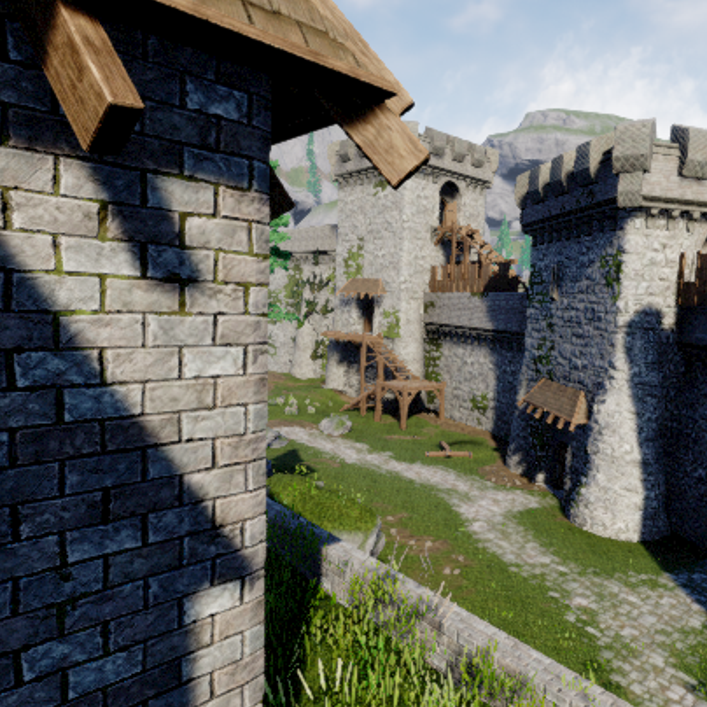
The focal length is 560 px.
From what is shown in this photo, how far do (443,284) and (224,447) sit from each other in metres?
43.2

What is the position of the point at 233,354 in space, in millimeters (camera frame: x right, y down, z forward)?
(-708, 5, 3537)

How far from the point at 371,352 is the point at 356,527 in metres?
34.2

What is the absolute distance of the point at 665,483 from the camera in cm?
2332

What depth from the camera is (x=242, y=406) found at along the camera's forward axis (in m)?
3.61

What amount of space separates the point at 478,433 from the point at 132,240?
38.0 metres

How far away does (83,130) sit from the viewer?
248 cm

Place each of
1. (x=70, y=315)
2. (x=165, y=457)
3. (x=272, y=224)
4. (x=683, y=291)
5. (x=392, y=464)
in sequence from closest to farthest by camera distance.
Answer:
(x=70, y=315) < (x=165, y=457) < (x=272, y=224) < (x=683, y=291) < (x=392, y=464)

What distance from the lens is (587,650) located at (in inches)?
598

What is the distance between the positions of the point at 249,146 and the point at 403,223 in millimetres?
43543

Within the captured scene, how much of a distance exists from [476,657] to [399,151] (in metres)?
7.19

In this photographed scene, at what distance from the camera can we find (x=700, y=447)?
71.2 ft

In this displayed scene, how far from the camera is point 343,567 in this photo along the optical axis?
10.3 metres

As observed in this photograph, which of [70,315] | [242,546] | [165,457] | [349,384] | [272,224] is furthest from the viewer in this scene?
[349,384]

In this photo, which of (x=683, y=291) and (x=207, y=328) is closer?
(x=207, y=328)

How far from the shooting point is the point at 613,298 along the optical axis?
75.2 ft

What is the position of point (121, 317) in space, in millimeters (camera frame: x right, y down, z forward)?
(-1199, -189, 3150)

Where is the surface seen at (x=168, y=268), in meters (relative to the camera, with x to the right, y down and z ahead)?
(-1.00, -0.47, 3.27)

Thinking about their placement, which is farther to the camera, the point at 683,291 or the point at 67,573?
the point at 683,291

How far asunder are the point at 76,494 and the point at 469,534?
2208cm

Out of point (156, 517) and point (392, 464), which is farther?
point (392, 464)

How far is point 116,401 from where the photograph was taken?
10.4ft

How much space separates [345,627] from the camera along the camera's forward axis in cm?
819
